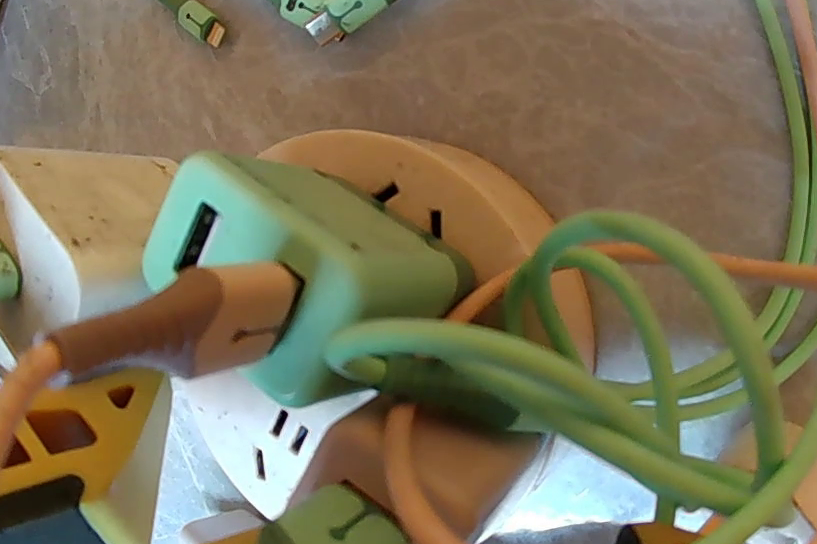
Operator: If this photo were mirrored top-to-bottom, would the round socket located at <441, 183> appear on the right or left of the mint adapter located at <300, 272>?
Robot: right
Operator: Using pixel coordinates with the origin at the top-left corner, does the mint adapter located at <300, 272> have a smaller x value than the round socket located at <441, 183>?
Robot: yes
Operator: With y growing downward, would a filter keeping objects whose y is smaller than the y of the round socket located at <441, 183> keep the mint adapter located at <300, 272>?
Robot: no
